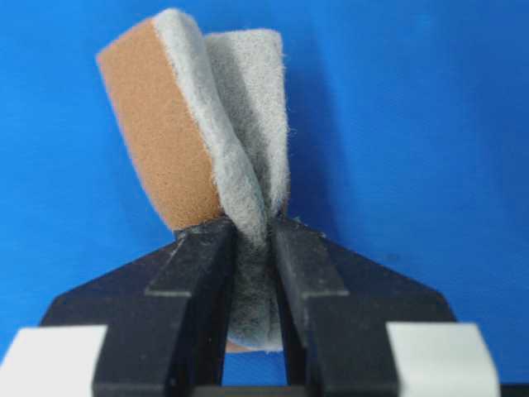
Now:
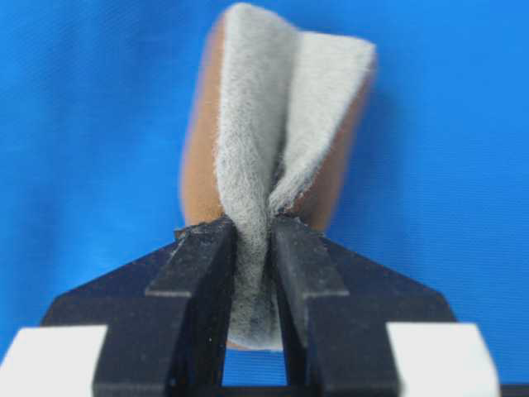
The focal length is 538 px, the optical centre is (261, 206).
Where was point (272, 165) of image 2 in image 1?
moved
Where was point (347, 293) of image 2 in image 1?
on the gripper
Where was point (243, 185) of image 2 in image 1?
moved
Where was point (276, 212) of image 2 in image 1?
moved
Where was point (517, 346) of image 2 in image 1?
hidden
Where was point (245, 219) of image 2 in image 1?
moved
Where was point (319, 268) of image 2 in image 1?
on the gripper
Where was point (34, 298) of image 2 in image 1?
out of view
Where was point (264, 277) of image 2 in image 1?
moved
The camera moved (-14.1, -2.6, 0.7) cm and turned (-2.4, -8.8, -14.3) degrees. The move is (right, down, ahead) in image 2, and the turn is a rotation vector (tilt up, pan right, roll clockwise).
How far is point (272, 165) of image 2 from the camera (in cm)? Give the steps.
In image 1: it moved, so can't triangulate
Depth ≈ 16.2 cm
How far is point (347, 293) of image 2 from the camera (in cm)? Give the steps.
In image 1: it moves with the camera, so can't triangulate
Depth ≈ 8.4 cm
